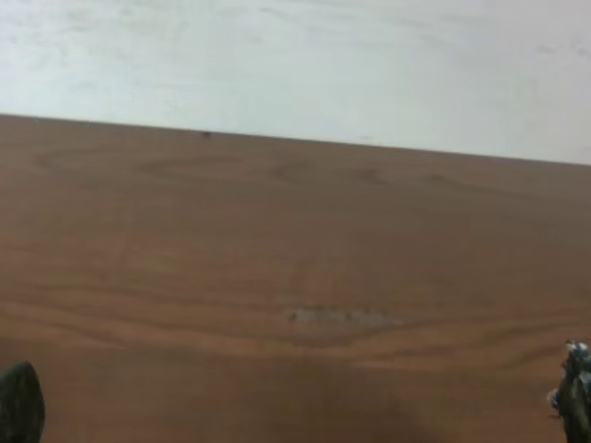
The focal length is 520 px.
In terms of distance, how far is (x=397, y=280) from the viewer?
1.326 ft

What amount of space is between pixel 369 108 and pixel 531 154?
0.686 feet

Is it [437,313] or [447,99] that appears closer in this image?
[437,313]

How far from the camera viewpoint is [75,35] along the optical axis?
55.7 cm

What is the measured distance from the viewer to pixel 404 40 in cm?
56.1

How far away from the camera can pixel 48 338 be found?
0.32m

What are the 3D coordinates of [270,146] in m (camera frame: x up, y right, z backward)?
(0.085, -0.028, -0.590)

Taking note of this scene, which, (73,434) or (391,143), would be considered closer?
(73,434)

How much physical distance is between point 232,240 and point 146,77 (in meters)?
0.26

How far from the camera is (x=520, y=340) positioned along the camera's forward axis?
35.9cm

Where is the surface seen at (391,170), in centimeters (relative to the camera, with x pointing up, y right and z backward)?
(5.6, 10.6, -57.1)

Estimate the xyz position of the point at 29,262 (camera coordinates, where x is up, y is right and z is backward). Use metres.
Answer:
(-0.031, -0.198, -0.379)

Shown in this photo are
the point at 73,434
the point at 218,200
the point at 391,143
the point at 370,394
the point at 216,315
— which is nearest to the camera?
the point at 73,434

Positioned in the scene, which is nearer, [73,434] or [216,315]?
[73,434]

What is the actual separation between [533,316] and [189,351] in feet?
0.82

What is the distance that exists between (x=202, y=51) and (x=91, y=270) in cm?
29.6

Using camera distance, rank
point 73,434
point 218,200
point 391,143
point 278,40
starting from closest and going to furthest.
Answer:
1. point 73,434
2. point 218,200
3. point 278,40
4. point 391,143

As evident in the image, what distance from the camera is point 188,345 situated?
0.33 m

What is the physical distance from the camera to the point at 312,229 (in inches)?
17.92

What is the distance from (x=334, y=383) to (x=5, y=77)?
515mm

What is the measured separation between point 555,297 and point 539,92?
0.29 meters

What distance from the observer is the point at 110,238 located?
1.360ft

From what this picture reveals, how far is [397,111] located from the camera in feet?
1.97
